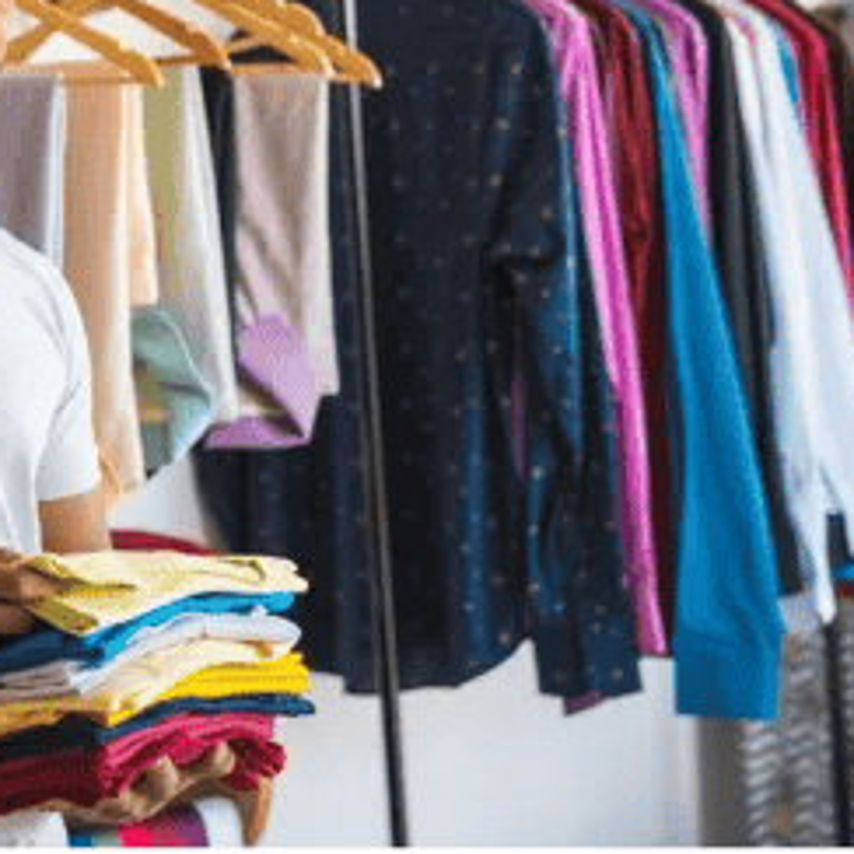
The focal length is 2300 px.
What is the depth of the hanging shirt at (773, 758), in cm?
320.5
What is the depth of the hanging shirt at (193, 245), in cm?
207.2
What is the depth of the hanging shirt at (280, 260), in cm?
224.8
